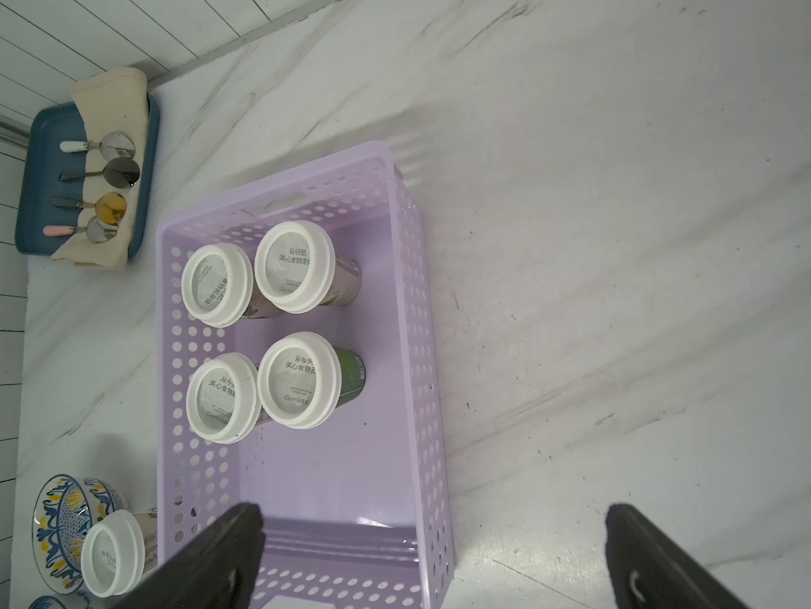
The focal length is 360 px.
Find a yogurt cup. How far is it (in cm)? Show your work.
Position in the image: (306, 276)
Edge pixels: (272, 302), (332, 243)
Span in the image = sqrt((332 - 272)^2 + (302 - 243)^2) = 84 px
Physical span ≈ 6.4 cm
Depth = focal length * physical span / span in the image = 360 * 6.4 / 84 = 27.4 cm
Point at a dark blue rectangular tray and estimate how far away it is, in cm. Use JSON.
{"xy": [58, 125], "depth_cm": 57.4}
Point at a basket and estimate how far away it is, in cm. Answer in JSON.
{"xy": [345, 484], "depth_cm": 34.1}
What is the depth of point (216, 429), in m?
0.30
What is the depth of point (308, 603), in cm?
28.8
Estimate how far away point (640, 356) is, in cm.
26.7
